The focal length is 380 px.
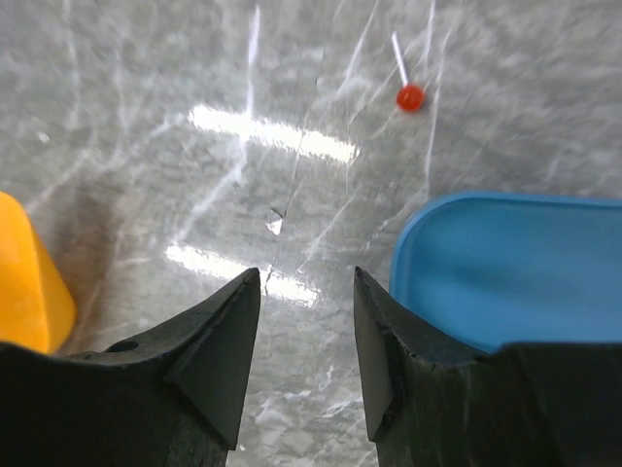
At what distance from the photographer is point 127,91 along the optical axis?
24.3 cm

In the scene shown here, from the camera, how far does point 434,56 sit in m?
0.204

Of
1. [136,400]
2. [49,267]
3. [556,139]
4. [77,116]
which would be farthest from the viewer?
[77,116]

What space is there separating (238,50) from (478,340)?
0.219 meters

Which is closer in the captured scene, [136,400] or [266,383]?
[136,400]

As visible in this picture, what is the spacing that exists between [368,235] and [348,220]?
0.049ft

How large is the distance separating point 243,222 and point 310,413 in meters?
0.133

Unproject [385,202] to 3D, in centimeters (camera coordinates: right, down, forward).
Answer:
(3.9, -1.6, 22.1)

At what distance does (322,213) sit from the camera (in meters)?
0.229

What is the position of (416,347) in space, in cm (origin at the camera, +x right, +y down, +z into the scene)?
(1.9, 2.3, 7.6)

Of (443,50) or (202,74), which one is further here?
(202,74)

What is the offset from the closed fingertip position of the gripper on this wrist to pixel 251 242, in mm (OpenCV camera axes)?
(-37, -11, 92)

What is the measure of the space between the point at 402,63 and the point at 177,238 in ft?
0.572

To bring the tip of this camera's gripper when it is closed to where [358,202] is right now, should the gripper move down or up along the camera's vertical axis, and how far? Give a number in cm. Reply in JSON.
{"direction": "up", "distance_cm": 3.5}

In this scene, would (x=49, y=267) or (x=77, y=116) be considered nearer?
(x=49, y=267)

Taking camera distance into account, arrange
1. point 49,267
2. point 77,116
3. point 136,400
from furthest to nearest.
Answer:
point 77,116, point 49,267, point 136,400

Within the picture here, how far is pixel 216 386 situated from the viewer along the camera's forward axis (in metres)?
0.091

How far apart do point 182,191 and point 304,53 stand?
4.48 inches

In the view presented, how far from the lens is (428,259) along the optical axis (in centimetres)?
21.7

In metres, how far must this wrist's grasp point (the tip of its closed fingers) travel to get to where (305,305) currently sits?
0.095

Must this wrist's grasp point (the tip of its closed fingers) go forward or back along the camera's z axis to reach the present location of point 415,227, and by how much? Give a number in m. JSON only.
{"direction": "forward", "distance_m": 0.065}

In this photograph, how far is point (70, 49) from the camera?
0.247 meters

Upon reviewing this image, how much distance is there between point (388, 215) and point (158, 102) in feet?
0.523

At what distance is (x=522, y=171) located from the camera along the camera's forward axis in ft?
0.667

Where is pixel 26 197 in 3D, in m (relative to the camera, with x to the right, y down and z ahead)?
(-0.209, -0.025, 0.272)

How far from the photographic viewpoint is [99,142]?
25.3cm

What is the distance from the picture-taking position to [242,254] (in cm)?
24.4
